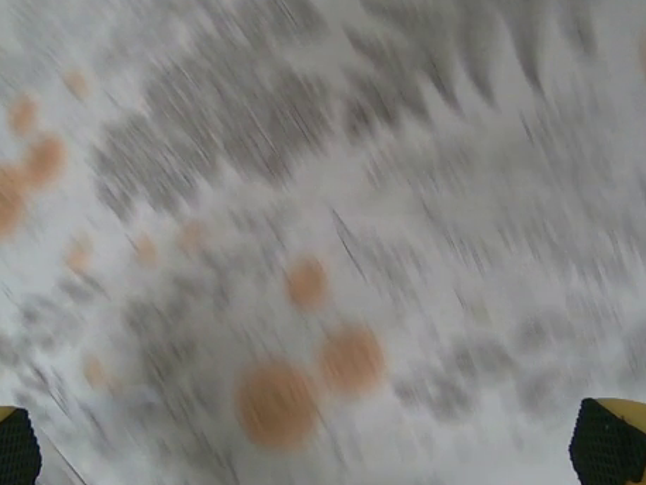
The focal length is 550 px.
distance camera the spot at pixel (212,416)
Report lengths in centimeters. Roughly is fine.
26 cm

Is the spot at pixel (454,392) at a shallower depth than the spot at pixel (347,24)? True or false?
True

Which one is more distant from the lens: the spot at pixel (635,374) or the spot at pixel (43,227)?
The spot at pixel (43,227)

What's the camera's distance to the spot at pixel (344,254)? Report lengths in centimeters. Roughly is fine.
24 cm

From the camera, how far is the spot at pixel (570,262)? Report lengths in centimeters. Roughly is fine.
21 cm

